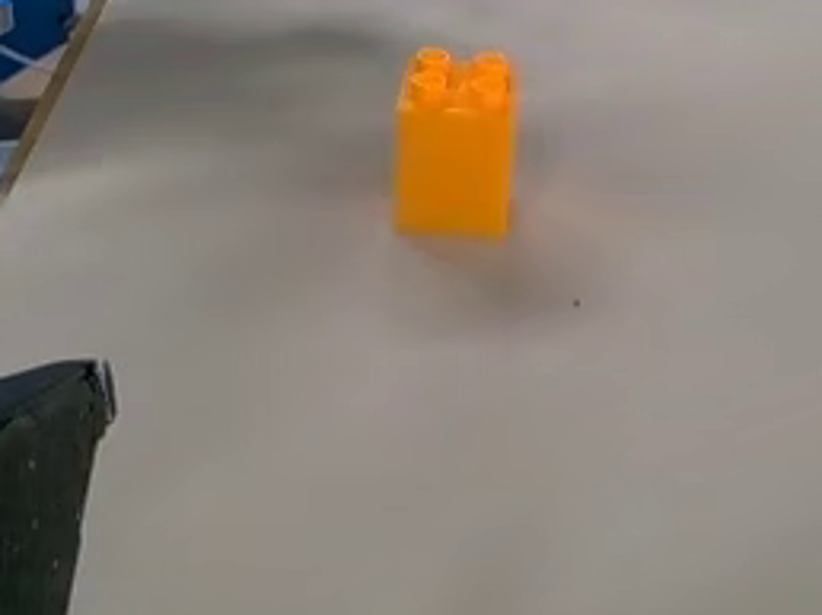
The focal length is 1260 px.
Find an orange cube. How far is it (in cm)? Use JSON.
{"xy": [457, 109], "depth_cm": 32.2}
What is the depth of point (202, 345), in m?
0.296
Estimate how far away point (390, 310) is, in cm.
31.5
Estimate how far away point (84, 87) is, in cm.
39.7
